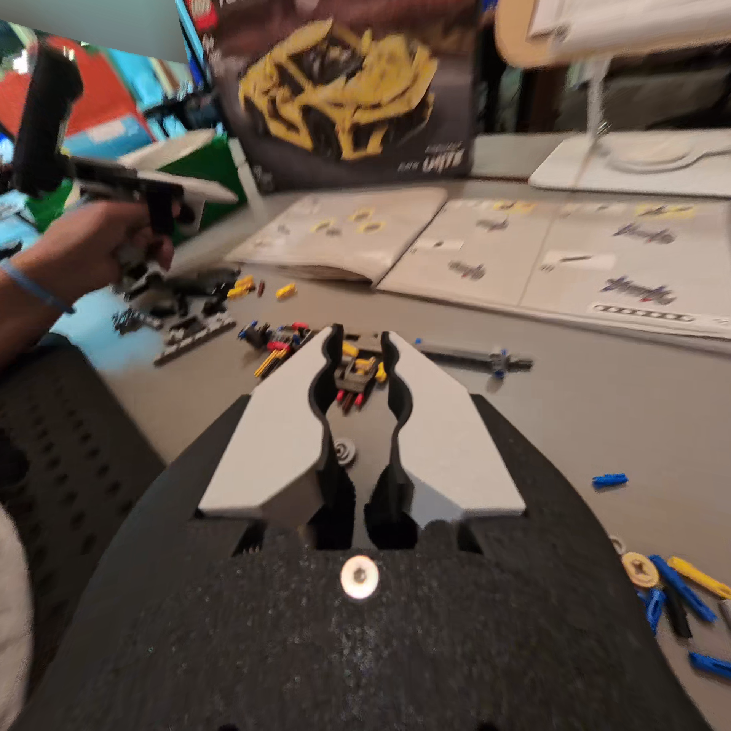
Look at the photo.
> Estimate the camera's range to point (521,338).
0.236m.
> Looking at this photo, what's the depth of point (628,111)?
2.158m.
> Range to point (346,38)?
0.382m.
